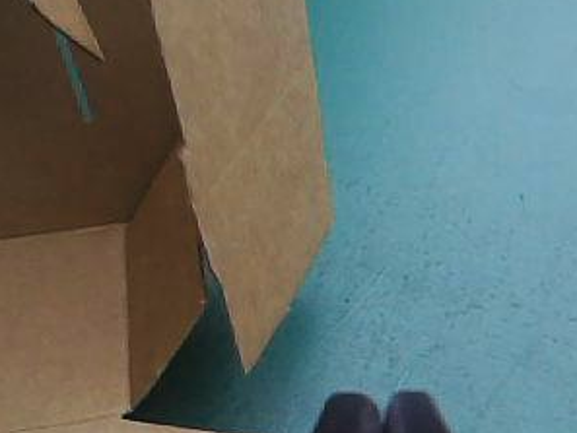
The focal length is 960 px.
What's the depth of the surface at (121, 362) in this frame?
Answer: The camera is 0.446 meters from the surface at (121, 362).
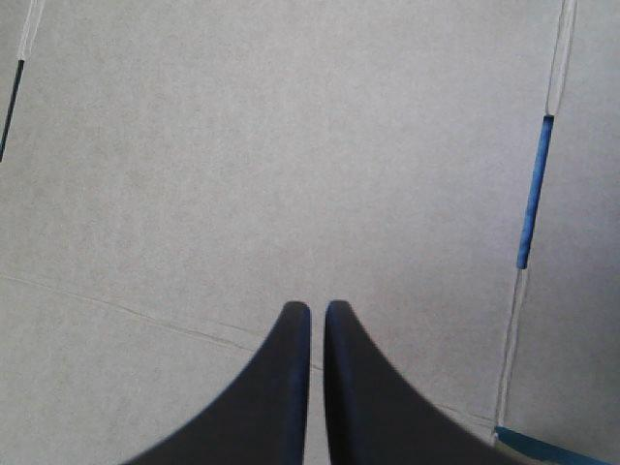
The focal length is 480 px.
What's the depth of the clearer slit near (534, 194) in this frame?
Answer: The camera is 0.192 meters from the clearer slit near (534, 194).
